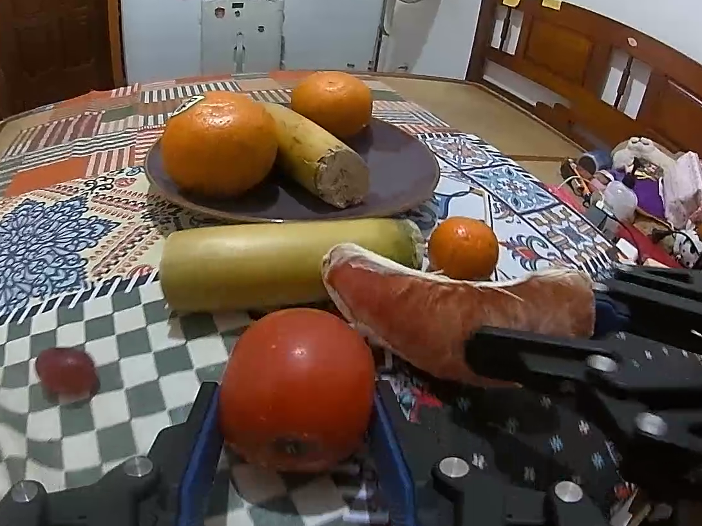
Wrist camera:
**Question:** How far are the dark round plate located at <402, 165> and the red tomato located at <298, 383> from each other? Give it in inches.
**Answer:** 8.3 inches

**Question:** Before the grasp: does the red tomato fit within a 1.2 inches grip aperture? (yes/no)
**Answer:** No

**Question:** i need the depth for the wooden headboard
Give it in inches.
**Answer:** 35.9 inches

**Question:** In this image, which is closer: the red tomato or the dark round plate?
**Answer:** The red tomato

